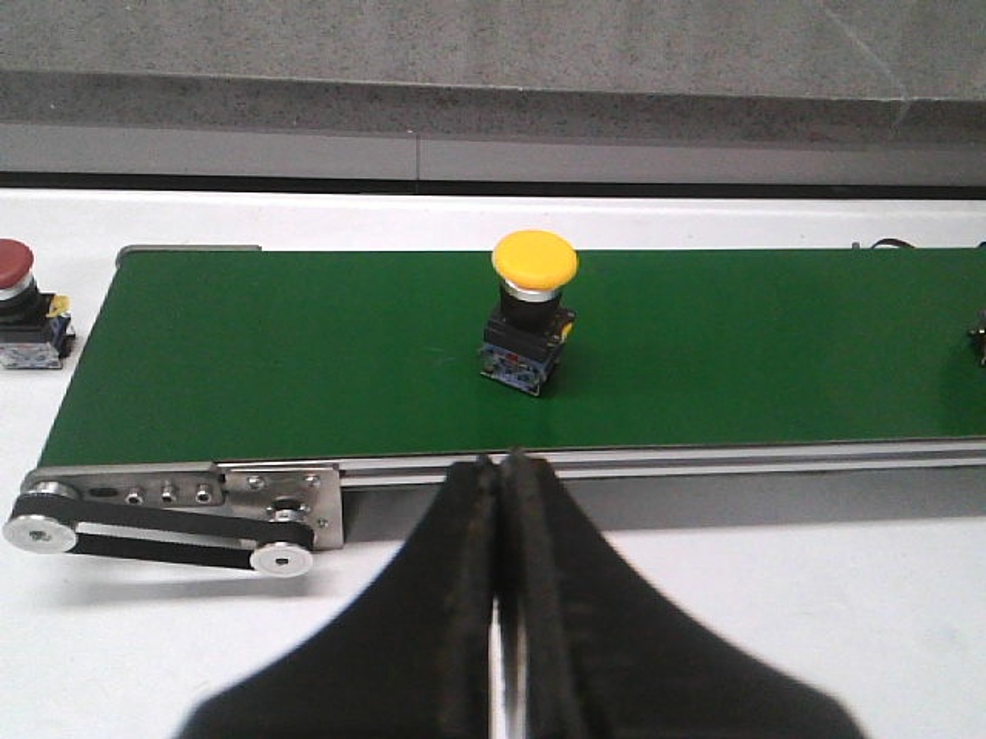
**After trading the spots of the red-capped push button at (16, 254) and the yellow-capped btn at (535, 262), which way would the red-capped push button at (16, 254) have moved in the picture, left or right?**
right

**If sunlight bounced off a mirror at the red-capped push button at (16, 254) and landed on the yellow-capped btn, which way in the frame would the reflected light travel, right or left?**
right

